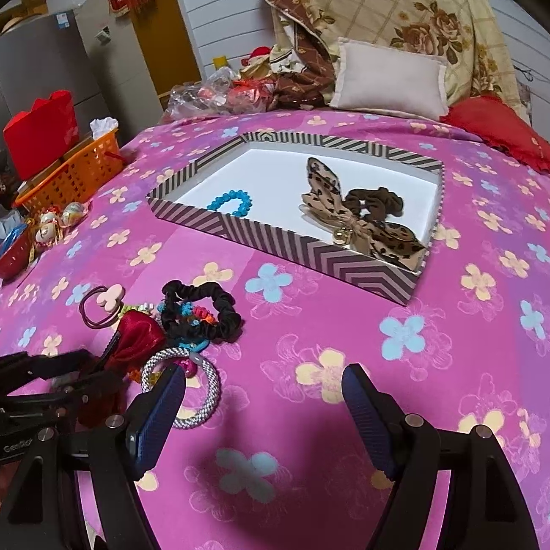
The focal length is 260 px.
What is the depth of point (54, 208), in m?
0.411
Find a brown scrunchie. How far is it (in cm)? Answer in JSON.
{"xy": [380, 203], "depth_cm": 21.5}
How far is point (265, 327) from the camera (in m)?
0.192
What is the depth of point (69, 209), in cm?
38.7
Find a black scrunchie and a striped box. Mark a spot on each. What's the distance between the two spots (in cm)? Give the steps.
Black scrunchie: pixel (178, 331), depth ≈ 17.9 cm
Striped box: pixel (389, 281), depth ≈ 16.7 cm
Difference in the image plane ≈ 15.4 cm
Depth difference = 17.9 − 16.7 = 1.2 cm
Straight-line distance = √(difference in the image plane² + depth difference²) = √(15.4² + 1.2²) = 15.4 cm
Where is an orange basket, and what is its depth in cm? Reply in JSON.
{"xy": [75, 182], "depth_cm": 44.9}
